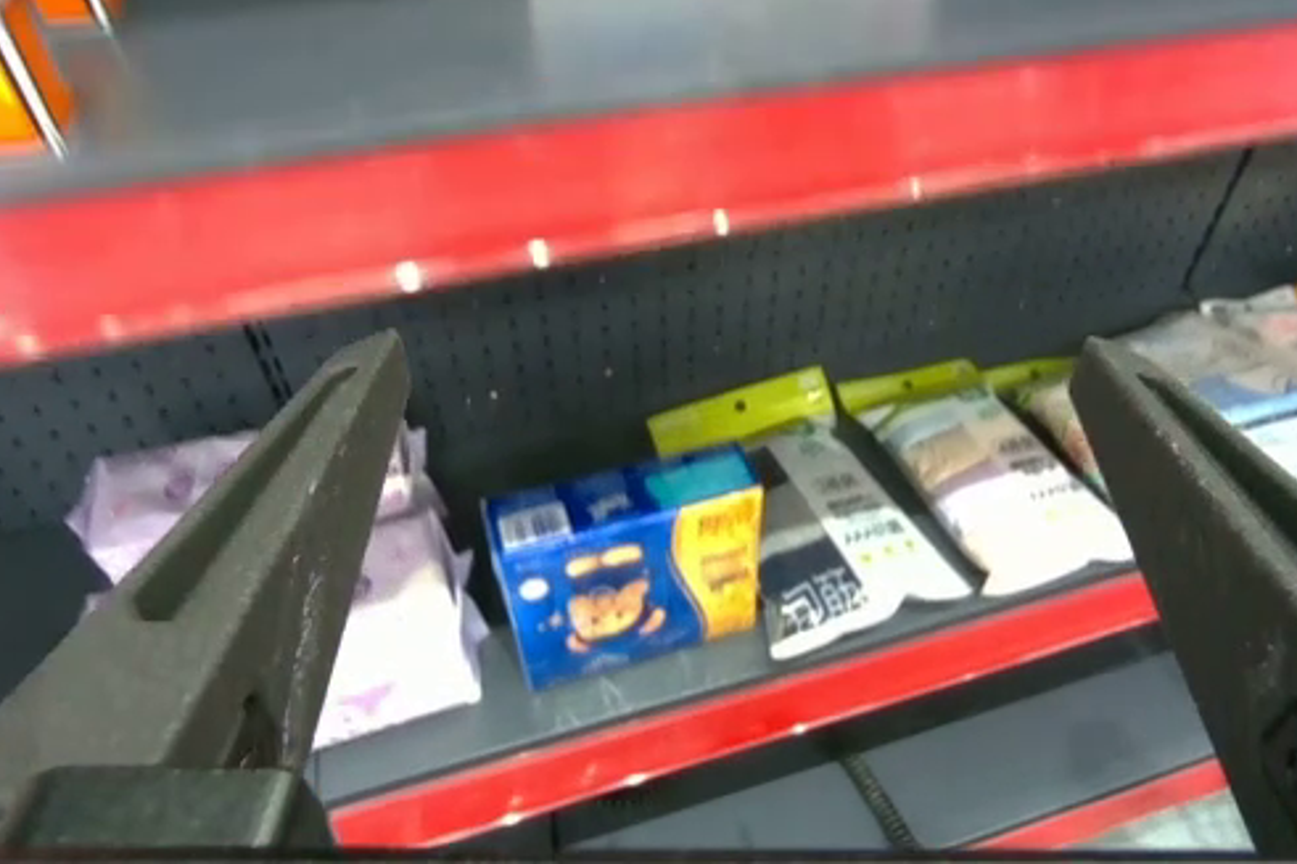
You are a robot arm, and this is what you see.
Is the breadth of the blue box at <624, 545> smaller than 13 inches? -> Yes.
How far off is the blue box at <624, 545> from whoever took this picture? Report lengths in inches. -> 19.8
